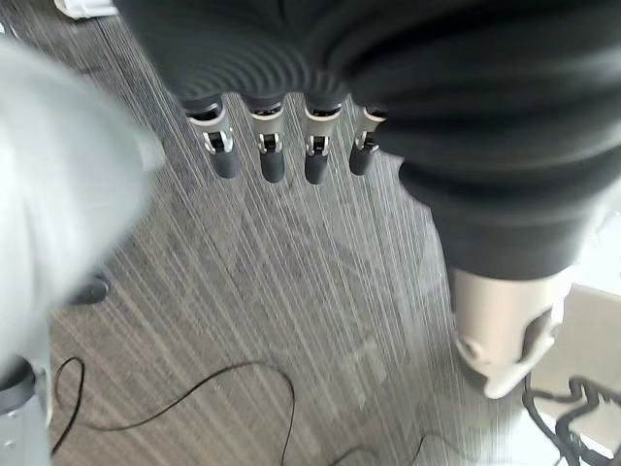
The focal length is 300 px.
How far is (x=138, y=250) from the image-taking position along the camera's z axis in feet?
2.013

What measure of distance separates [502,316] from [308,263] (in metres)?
0.763

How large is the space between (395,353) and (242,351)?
624mm

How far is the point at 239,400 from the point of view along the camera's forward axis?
82.6 cm

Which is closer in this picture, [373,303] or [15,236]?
[15,236]

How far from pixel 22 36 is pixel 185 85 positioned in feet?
2.051

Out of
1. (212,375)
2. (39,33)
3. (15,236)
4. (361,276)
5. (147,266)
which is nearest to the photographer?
(15,236)

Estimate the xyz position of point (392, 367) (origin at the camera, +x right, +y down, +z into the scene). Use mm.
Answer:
(287, 454, 1159)

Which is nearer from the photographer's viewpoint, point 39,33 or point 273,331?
point 39,33

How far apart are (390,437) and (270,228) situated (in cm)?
110.4

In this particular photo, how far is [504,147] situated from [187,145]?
0.652m

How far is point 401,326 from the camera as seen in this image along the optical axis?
3.676 ft

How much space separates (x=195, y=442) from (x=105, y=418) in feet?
0.766

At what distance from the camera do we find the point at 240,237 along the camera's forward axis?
2.309 feet

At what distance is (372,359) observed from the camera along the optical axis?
1.084 metres

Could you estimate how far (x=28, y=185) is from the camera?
164mm

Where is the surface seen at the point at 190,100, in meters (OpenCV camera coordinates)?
(-0.040, -0.047, 0.096)

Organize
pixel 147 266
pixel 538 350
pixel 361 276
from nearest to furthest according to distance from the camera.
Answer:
pixel 538 350 < pixel 147 266 < pixel 361 276

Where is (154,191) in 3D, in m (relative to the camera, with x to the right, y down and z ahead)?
(-0.322, -0.114, 0.597)

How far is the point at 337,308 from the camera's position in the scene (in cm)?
92.5

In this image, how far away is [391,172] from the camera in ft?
2.907

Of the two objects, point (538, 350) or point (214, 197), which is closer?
point (538, 350)

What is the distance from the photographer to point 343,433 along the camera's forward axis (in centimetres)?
110.8
